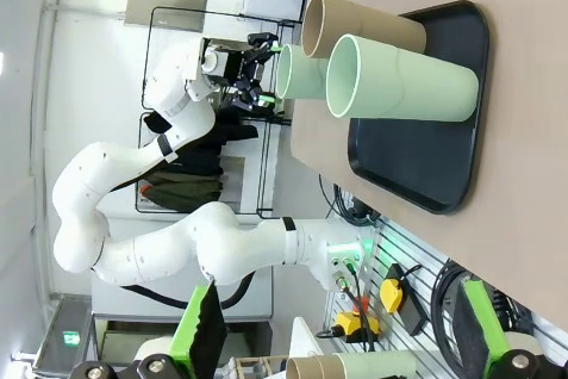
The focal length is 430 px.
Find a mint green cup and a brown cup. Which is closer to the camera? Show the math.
Mint green cup: at (376, 80), depth ≈ 40.9 cm
Brown cup: at (331, 18), depth ≈ 50.7 cm
Comparison: 40.9 < 50.7
Answer: mint green cup
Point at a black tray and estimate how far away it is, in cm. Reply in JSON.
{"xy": [416, 159], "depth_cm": 59.4}
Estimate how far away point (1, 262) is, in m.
2.620
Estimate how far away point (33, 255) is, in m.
3.432
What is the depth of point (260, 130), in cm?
427.6
